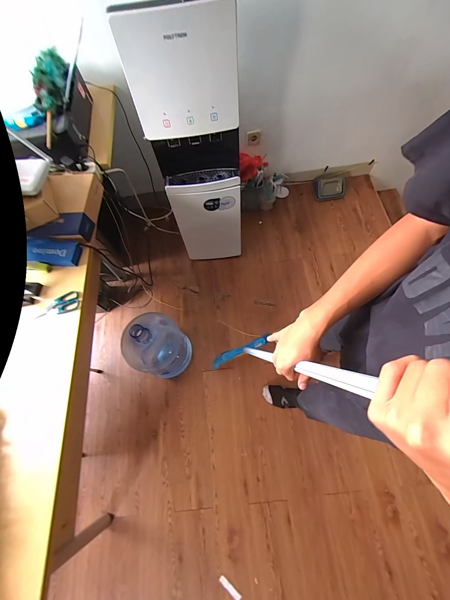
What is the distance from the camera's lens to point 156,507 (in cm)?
116.2

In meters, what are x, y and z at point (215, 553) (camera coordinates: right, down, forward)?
(-0.041, 1.076, 1.099)

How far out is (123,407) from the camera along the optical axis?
131.7cm

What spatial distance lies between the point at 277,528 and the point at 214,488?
0.309 m

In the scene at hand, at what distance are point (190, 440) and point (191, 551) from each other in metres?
0.419

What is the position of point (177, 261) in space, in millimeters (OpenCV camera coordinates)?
(-297, -240, 1626)

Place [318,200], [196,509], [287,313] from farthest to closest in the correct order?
[318,200], [287,313], [196,509]

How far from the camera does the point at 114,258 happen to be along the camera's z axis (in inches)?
55.13

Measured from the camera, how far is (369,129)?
1482 millimetres

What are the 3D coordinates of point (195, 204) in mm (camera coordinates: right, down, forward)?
(-137, -437, 1184)

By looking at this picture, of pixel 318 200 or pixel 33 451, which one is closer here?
pixel 33 451

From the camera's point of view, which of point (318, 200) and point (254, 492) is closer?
point (254, 492)

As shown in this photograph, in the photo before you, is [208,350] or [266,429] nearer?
[266,429]

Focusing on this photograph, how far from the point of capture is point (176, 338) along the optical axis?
130.5 cm

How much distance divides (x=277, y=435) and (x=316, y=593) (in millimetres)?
574

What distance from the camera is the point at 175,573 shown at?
1071mm

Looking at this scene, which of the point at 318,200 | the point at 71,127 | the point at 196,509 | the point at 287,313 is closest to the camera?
the point at 71,127

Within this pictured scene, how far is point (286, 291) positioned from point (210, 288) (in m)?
0.451

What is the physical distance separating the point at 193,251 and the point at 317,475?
4.285 ft

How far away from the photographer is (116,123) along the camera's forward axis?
1241 mm

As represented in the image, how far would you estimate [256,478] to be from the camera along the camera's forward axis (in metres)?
1.190

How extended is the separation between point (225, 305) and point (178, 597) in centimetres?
127.4

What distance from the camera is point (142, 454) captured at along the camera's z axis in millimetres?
1251
